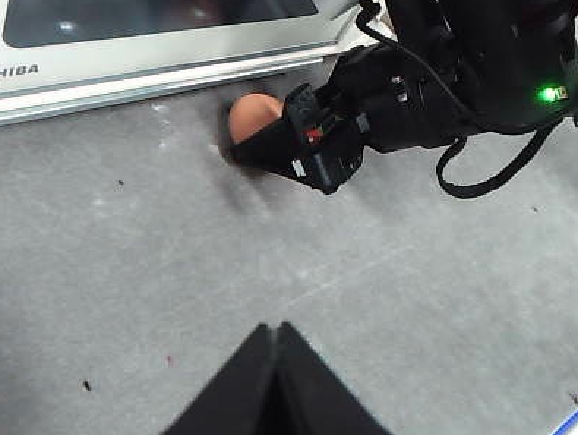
**Question:** how much further is the spot at pixel <562, 249> than the spot at pixel <167, 27> from the cam
I need it in inches. Digits only.
**Answer:** 6.9

**Question:** the spot at pixel <435, 191> further than 30 in from cam
**Answer:** No

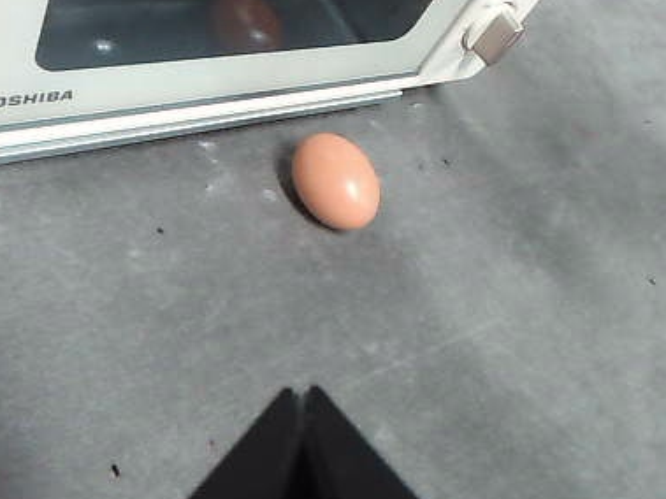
**Question:** how much further is the spot at pixel <645, 389> than the spot at pixel <260, 448> from the cam
I need it in inches. Digits only.
**Answer:** 15.7

**Question:** the spot at pixel <108, 65> further than 18 in from cam
**Answer:** No

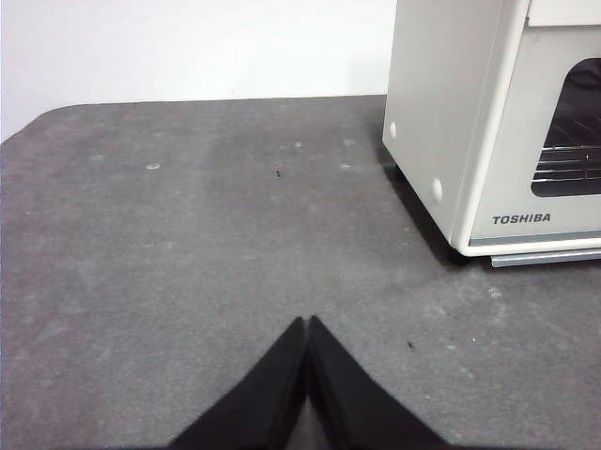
**Question:** how much further is the spot at pixel <26, 72> than the spot at pixel <386, 157> from the cam
I need it in inches. Digits only.
**Answer:** 5.5

**Question:** the spot at pixel <156, 329> further than 6 in from cam
**Answer:** Yes

